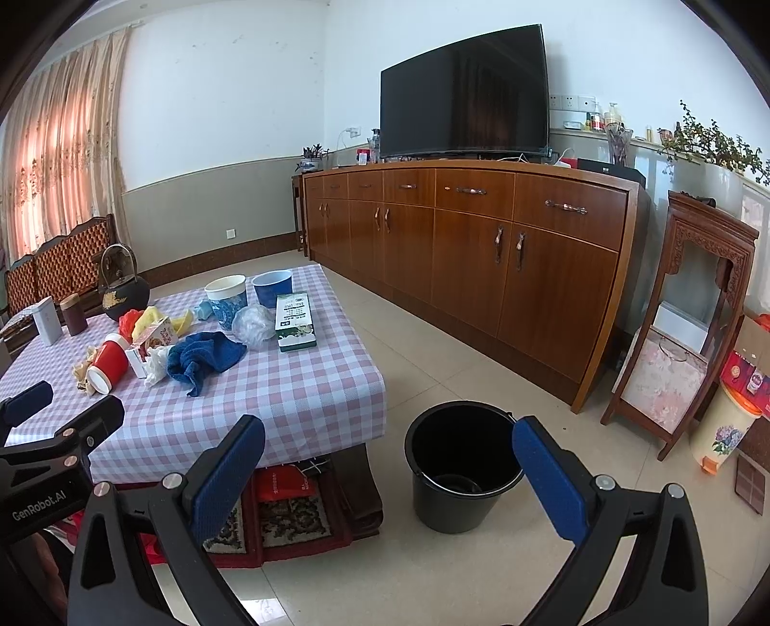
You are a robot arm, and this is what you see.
To fit around the green-white box, the fingers should spread 5.3 cm.
Between the green-white box and the long wooden sideboard, the lens is nearest to the green-white box.
